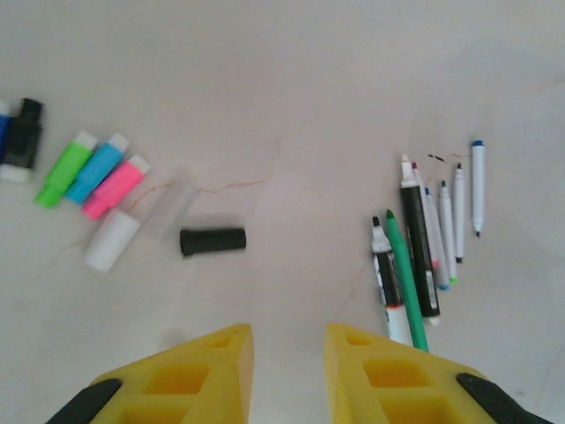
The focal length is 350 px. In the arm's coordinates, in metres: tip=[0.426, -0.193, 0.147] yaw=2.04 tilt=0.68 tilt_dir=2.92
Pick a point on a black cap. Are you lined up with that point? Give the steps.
Black cap: pixel (218, 238)
Going straight down, the gripper lands at: (189, 282)
Offset right in the picture ≈ 0.014 m
Offset up in the picture ≈ 0.026 m
Picture right, in the arm's axes = (cos(yaw), sin(yaw)) = (cos(2.04), sin(2.04)) = (-0.452, 0.892)
Picture up, in the arm's axes = (-sin(yaw), cos(yaw)) = (-0.892, -0.452)
Move = offset right × picture right + offset up × picture up = 0.014 × (-0.452, 0.892) + 0.026 × (-0.892, -0.452) = (-0.030, 0.001) m
New position = tip + move = (0.426, -0.193) + (-0.030, 0.001) = (0.396, -0.192) m
Length of the move = √((-0.030)² + 0.001²) = 0.030 m
Lined up (within 0.02 m)? 0.030 ≥ 0.02, so no
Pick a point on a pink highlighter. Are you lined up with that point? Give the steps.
Pink highlighter: pixel (128, 174)
Going straight down, the gripper lands at: (189, 282)
Offset right in the picture ≈ -0.035 m
Offset up in the picture ≈ 0.061 m
Picture right, in the arm's axes = (cos(yaw), sin(yaw)) = (cos(2.04), sin(2.04)) = (-0.452, 0.892)
Picture up, in the arm's axes = (-sin(yaw), cos(yaw)) = (-0.892, -0.452)
Move = offset right × picture right + offset up × picture up = -0.035 × (-0.452, 0.892) + 0.061 × (-0.892, -0.452) = (-0.039, -0.059) m
New position = tip + move = (0.426, -0.193) + (-0.039, -0.059) = (0.387, -0.252) m
Length of the move = √((-0.039)² + (-0.059)²) = 0.071 m
Lined up (within 0.02 m)? 0.071 ≥ 0.02, so no
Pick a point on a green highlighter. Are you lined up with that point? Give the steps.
Green highlighter: pixel (62, 176)
Going straight down, the gripper lands at: (189, 282)
Offset right in the picture ≈ -0.065 m
Offset up in the picture ≈ 0.059 m
Picture right, in the arm's axes = (cos(yaw), sin(yaw)) = (cos(2.04), sin(2.04)) = (-0.452, 0.892)
Picture up, in the arm's axes = (-sin(yaw), cos(yaw)) = (-0.892, -0.452)
Move = offset right × picture right + offset up × picture up = -0.065 × (-0.452, 0.892) + 0.059 × (-0.892, -0.452) = (-0.023, -0.085) m
New position = tip + move = (0.426, -0.193) + (-0.023, -0.085) = (0.403, -0.278) m
Length of the move = √((-0.023)² + (-0.085)²) = 0.088 m
Lined up (within 0.02 m)? 0.088 ≥ 0.02, so no
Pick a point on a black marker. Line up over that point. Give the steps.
Black marker: pixel (417, 234)
Going straight down, the gripper lands at: (189, 282)
Offset right in the picture ≈ 0.174 m
Offset up in the picture ≈ 0.026 m
Picture right, in the arm's axes = (cos(yaw), sin(yaw)) = (cos(2.04), sin(2.04)) = (-0.452, 0.892)
Picture up, in the arm's axes = (-sin(yaw), cos(yaw)) = (-0.892, -0.452)
Move = offset right × picture right + offset up × picture up = 0.174 × (-0.452, 0.892) + 0.026 × (-0.892, -0.452) = (-0.102, 0.143) m
New position = tip + move = (0.426, -0.193) + (-0.102, 0.143) = (0.324, -0.050) m
Length of the move = √((-0.102)² + 0.143²) = 0.176 m
Lined up before the move (within 0.02 m)? 0.176 ≥ 0.02, so no
